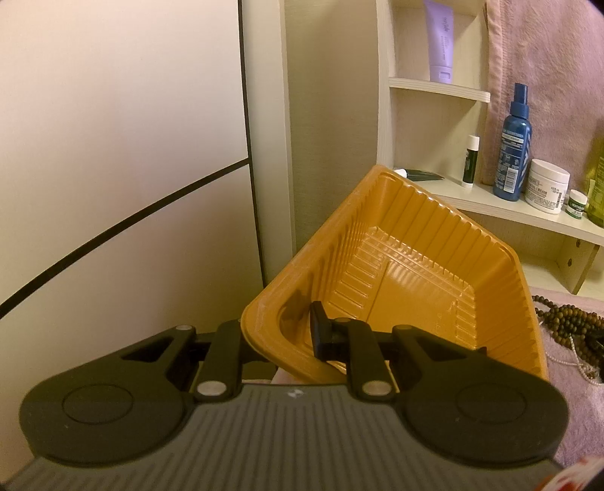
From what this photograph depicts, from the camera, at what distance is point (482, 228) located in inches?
10.56

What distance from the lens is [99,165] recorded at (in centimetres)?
21.0

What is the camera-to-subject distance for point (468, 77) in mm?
276

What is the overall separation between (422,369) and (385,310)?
0.528ft

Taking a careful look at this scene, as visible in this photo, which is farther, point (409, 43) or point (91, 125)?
point (409, 43)

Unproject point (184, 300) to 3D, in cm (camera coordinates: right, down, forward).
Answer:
(-15.3, 7.7, 35.7)

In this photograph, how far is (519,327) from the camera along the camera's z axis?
18.4cm

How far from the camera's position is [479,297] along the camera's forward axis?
0.852 feet

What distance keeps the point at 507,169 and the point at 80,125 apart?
46.5cm

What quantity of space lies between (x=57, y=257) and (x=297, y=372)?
9.35 inches

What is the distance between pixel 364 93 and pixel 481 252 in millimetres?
265

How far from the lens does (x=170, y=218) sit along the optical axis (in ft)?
1.02

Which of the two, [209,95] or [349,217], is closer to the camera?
[349,217]

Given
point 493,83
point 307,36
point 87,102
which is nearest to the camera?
point 87,102

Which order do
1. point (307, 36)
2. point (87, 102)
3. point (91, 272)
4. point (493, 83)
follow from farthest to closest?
1. point (307, 36)
2. point (493, 83)
3. point (91, 272)
4. point (87, 102)

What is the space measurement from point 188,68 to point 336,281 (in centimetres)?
29.4

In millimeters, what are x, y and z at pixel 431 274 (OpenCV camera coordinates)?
(145, 32, 273)

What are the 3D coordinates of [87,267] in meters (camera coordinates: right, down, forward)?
(-0.204, 0.023, 0.217)

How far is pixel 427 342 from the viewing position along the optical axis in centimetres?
8.0

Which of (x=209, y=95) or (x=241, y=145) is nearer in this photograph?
(x=209, y=95)

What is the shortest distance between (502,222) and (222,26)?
0.50m

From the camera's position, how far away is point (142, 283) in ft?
0.94

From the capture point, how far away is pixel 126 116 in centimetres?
22.1
